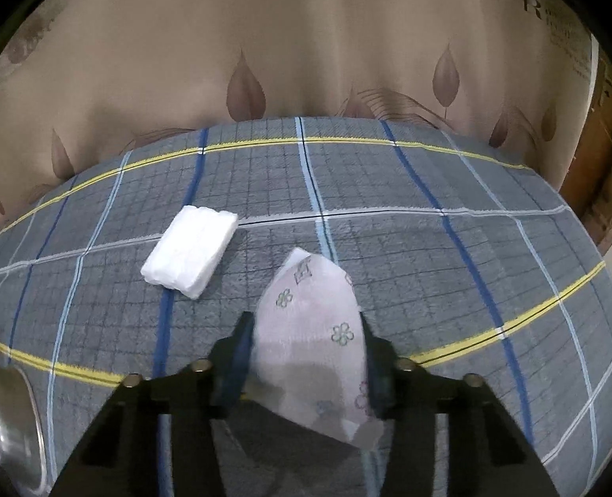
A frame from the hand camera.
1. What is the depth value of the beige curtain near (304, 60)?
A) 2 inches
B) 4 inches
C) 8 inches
C
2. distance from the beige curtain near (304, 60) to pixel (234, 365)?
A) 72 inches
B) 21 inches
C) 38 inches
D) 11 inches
D
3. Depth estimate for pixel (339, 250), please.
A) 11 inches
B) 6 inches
B
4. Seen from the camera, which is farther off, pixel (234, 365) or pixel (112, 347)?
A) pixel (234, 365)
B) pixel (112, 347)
B
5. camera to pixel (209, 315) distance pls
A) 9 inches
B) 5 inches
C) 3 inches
B
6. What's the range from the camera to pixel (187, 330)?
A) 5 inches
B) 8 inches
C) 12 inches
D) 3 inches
A
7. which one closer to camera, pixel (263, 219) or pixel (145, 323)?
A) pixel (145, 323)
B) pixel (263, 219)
A
